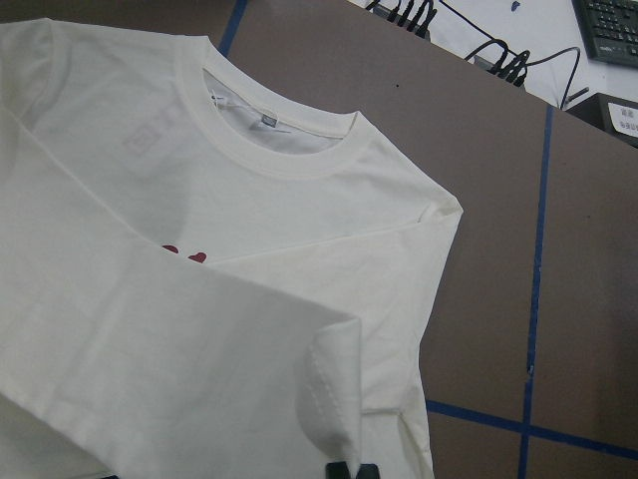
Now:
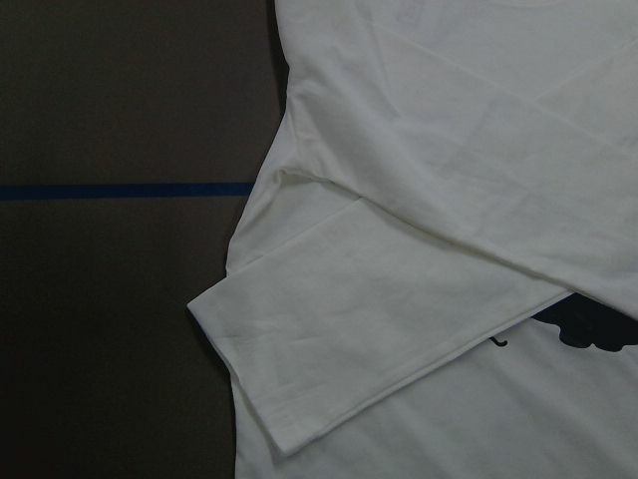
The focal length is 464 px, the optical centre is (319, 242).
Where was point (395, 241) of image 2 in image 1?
out of view
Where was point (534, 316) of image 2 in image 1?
out of view
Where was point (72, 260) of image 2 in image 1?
out of view
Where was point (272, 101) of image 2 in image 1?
out of view
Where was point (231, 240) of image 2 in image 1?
out of view
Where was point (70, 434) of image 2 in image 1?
out of view
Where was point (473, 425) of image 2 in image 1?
out of view
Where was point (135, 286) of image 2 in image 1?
out of view
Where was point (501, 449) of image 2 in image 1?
out of view
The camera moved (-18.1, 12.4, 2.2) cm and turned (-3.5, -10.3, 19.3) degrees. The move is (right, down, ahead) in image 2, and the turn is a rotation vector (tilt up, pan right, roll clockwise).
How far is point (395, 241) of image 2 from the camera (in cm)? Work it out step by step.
In image 1: out of view, so can't triangulate
Estimated depth ≈ 32.5 cm
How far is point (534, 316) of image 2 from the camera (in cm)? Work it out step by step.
In image 1: out of view, so can't triangulate
Estimated depth ≈ 32.4 cm
